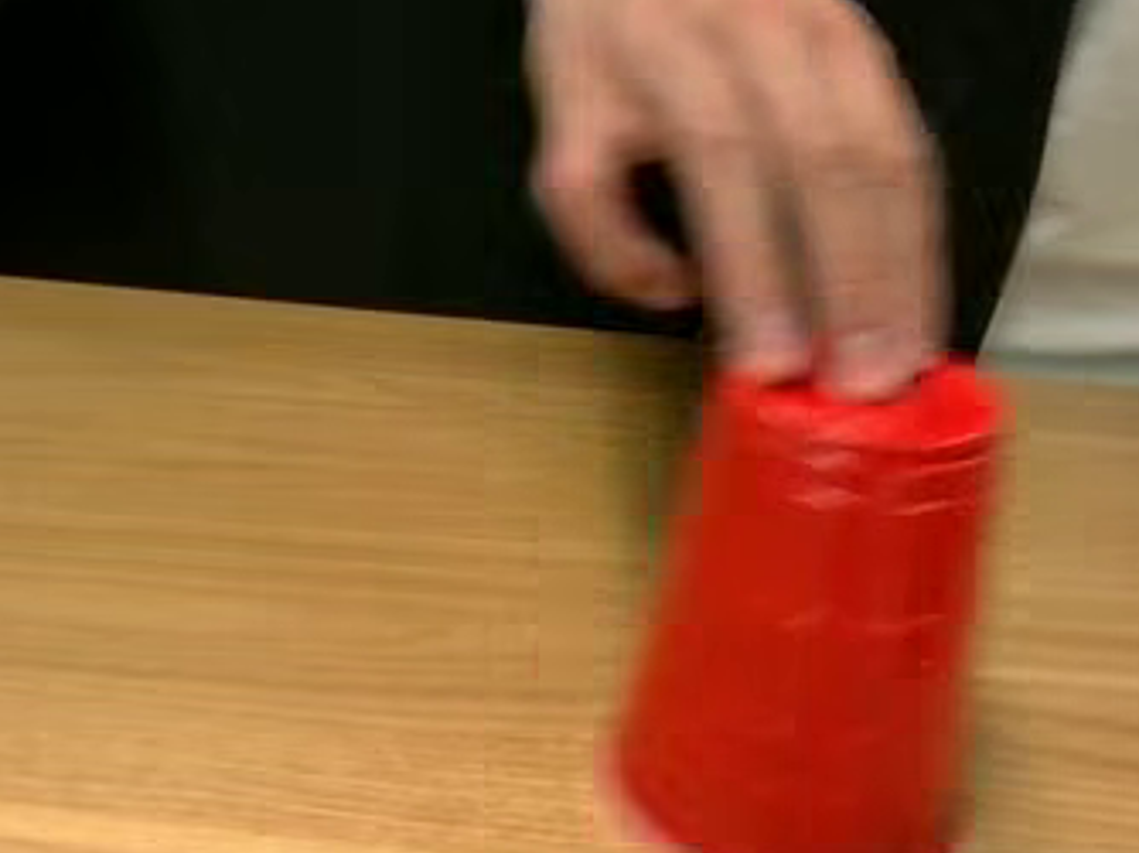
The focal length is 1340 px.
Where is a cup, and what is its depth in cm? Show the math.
Pixel: (792, 725)
Opposite edges: (659, 605), (968, 639)
Apparent span = √((968 − 659)² + (639 − 605)²) = 311 px
Actual span ≈ 6.9 cm
Depth = focal length × actual span ÷ apparent span = 1340 × 6.9 ÷ 311 = 29.7 cm
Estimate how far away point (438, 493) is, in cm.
47.4
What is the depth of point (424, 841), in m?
0.325
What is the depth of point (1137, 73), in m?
0.571
